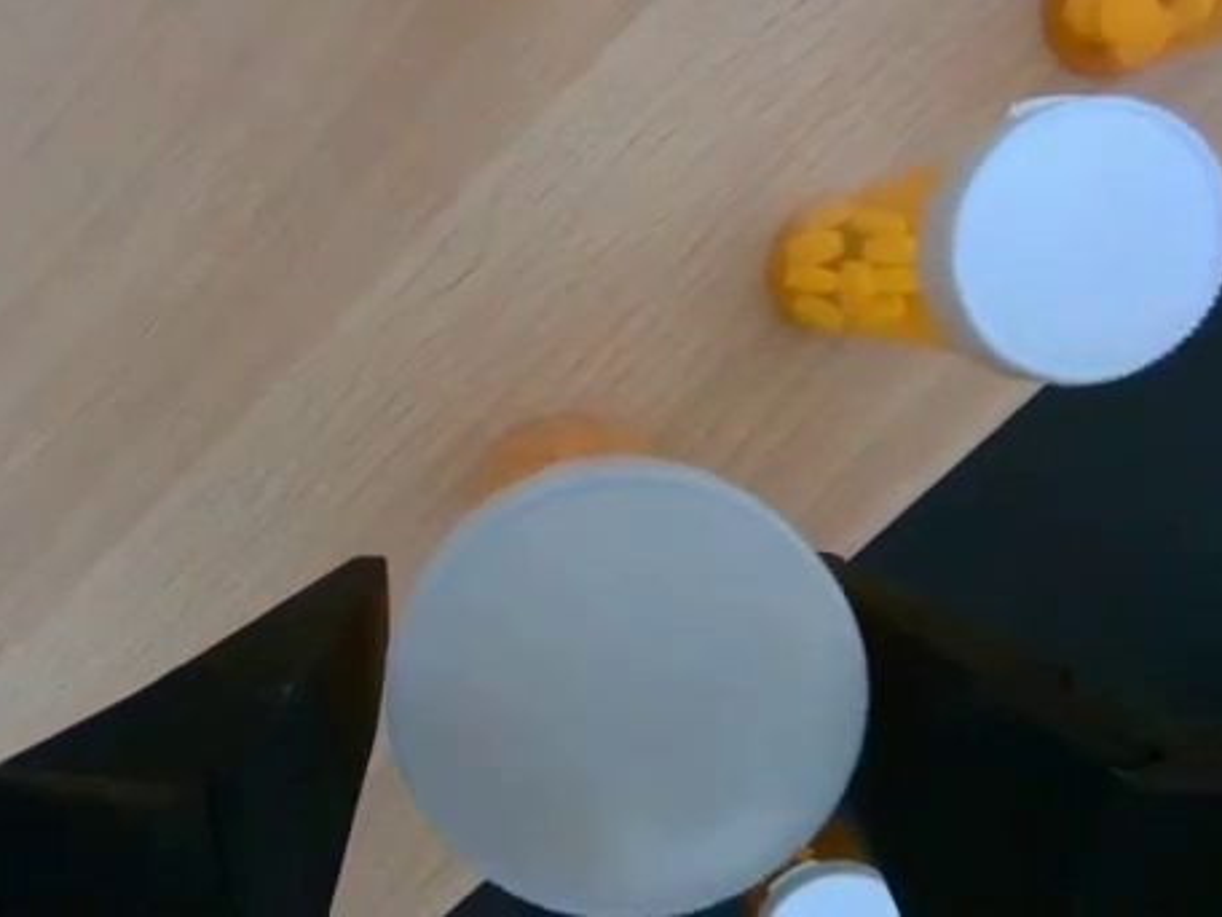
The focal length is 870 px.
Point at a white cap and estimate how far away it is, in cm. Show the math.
Location: (628, 693)
Endpoints: (387, 686), (866, 686)
Apparent span = 866 − 387 = 479 px
Actual span ≈ 4.6 cm
Depth = focal length × actual span ÷ apparent span = 870 × 4.6 ÷ 479 = 8.4 cm
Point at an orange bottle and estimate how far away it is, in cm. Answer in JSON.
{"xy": [1140, 6], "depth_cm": 12.1}
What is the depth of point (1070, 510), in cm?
22.7
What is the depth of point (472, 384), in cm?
14.2
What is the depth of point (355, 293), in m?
0.140
